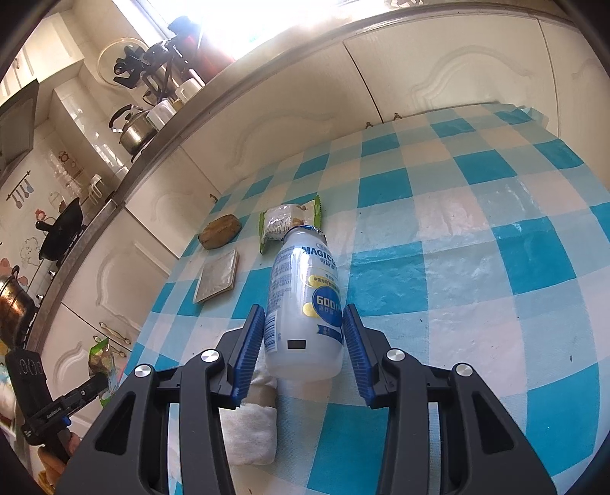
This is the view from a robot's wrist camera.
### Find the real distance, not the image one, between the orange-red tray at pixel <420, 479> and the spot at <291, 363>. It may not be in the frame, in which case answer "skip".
skip

### What is the true 3D distance from the spot at <376, 253> to the spot at <131, 321>?
Roughly 0.818 metres

### Looking at this photo, what's the depth of the white plastic bottle? It may not be in the frame, in which case answer "skip".
Roughly 0.112 metres

